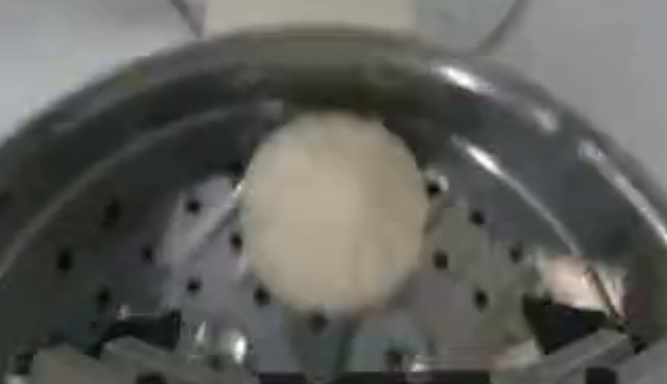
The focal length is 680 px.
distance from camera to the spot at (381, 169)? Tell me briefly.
Looks like 0.254 m.
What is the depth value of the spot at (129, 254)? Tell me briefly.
I'd estimate 0.278 m.
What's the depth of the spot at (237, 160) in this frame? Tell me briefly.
The camera is 0.287 m from the spot at (237, 160).
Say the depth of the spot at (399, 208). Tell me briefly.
It's about 0.255 m away.
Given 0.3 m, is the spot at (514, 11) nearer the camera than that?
No
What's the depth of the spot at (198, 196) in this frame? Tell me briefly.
Somewhere near 0.285 m.
